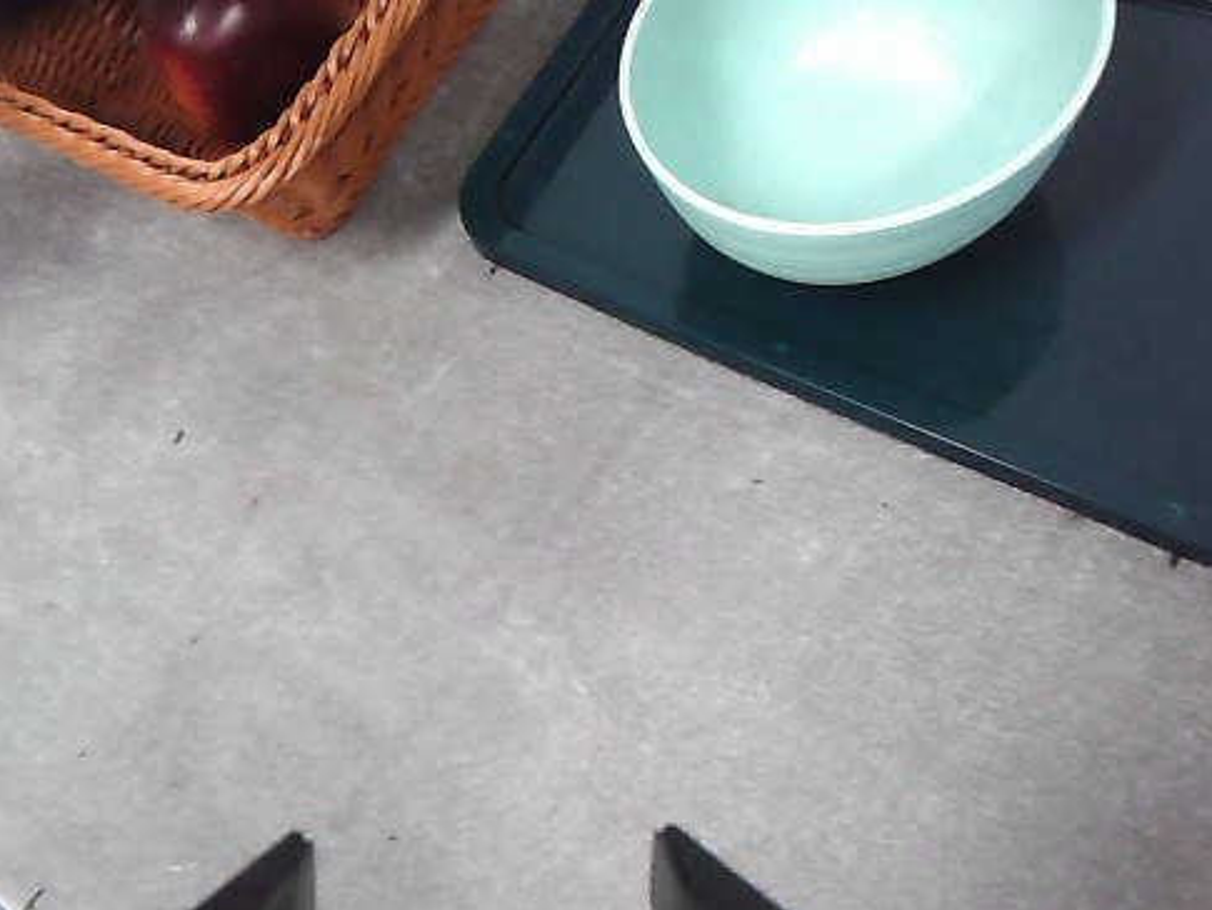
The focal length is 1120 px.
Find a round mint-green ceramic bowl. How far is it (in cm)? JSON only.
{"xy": [838, 138], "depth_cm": 34.0}
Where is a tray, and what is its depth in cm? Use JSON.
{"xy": [1070, 356], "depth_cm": 30.0}
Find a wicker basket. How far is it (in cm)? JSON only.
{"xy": [83, 88], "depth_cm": 44.2}
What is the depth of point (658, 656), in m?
0.309
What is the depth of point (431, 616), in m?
0.334
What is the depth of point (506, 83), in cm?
39.9
